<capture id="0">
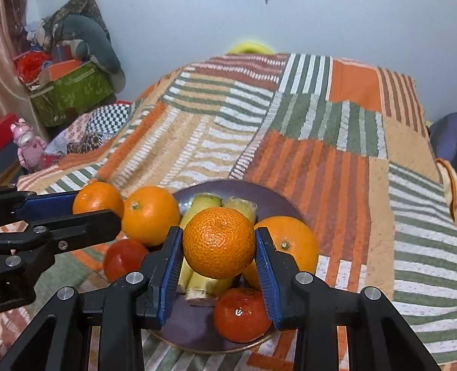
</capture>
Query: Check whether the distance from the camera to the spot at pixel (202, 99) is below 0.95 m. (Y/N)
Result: Y
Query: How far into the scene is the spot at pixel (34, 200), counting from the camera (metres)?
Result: Approx. 0.107 m
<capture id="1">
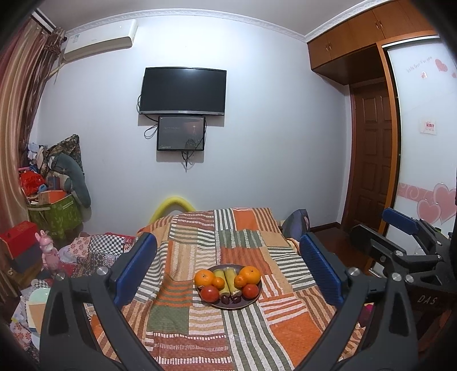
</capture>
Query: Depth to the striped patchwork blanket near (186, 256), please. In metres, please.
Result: Approx. 0.612 m
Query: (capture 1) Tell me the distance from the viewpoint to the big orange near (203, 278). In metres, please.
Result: Approx. 0.441 m
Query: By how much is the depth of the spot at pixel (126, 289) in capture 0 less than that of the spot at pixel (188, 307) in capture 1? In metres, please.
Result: 0.310 m
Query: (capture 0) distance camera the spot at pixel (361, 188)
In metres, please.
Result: Approx. 0.272 m
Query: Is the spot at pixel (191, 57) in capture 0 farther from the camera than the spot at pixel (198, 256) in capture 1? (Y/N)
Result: Y
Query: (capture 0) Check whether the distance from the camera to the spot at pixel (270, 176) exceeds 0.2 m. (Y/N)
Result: Y
